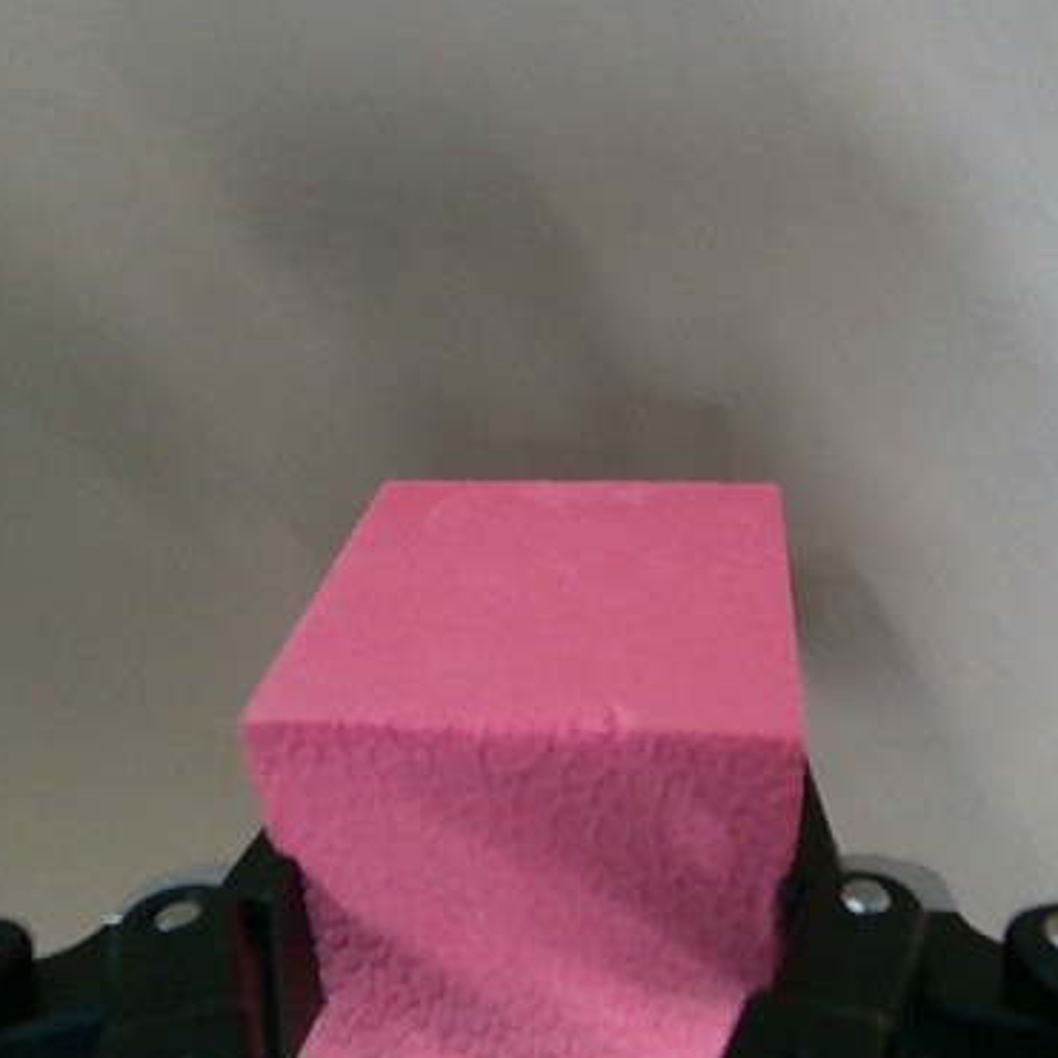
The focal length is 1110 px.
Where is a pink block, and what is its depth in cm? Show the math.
Pixel: (527, 716)
Edge pixels: (253, 777), (802, 777)
Span in pixels = 802 - 253 = 549 px
Physical span: about 5.9 cm
Distance = focal length * physical span / span in pixels = 1110 * 5.9 / 549 = 11.9 cm
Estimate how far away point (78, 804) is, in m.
0.247
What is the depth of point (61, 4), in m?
0.217
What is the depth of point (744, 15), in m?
0.187
